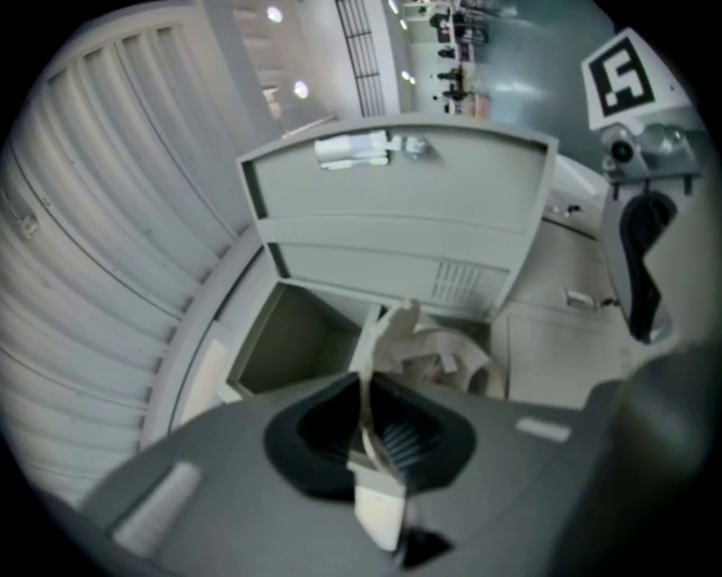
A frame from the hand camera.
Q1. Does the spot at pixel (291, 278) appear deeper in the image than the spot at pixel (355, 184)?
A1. Yes

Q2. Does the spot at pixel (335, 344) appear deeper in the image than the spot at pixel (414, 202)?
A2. Yes

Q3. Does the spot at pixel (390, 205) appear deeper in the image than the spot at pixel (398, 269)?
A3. No

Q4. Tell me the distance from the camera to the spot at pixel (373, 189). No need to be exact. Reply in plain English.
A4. The spot at pixel (373, 189) sits about 20 cm away.

